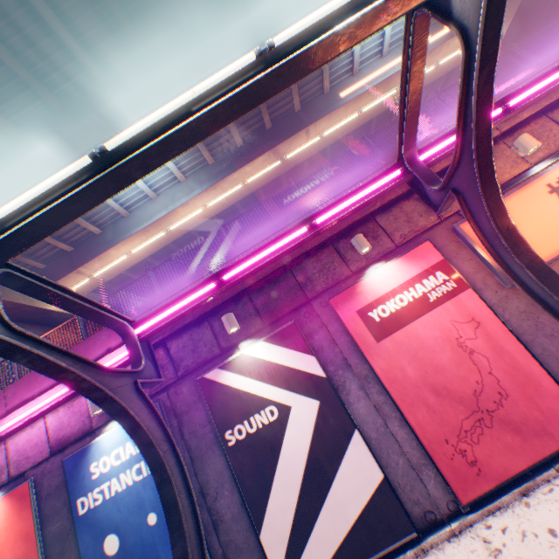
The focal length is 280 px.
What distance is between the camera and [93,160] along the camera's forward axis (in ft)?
11.0

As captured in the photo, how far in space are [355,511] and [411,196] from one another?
6.78 meters

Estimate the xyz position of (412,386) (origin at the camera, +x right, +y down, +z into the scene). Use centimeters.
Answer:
(263, 211, 552)

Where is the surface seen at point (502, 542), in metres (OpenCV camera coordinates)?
(3.26, 3.85, 4.08)

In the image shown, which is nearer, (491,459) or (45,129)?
(491,459)

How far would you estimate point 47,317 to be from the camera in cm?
1513

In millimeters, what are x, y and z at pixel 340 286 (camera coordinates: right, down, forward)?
(1427, 154, 6570)

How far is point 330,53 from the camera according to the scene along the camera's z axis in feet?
11.5

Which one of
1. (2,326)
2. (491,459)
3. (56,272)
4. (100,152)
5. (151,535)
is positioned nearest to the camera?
(100,152)

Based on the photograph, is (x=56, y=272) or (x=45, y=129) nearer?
(x=45, y=129)

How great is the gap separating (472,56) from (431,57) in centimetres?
1491

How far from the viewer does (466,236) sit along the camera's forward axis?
238 inches

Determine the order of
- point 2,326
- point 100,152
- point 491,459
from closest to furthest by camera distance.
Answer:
point 100,152 → point 2,326 → point 491,459

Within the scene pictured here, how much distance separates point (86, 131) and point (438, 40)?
16.9 m

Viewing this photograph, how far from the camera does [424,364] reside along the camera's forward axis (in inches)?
220

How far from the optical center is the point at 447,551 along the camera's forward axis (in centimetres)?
448

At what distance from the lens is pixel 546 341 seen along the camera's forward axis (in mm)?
5410

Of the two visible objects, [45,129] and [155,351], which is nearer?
[155,351]

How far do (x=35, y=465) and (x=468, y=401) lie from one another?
32.3 ft

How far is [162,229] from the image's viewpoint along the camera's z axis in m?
15.1

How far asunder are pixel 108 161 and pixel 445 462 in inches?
286

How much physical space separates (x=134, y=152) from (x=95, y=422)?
6.51 metres

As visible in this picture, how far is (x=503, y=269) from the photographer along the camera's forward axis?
505 cm
